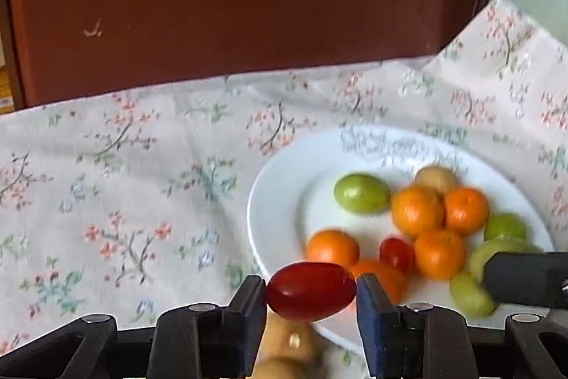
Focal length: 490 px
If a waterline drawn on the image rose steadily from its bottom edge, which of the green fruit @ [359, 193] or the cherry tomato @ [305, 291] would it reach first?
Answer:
the cherry tomato
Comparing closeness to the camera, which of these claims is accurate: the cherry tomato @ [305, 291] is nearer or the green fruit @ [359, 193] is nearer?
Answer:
the cherry tomato is nearer
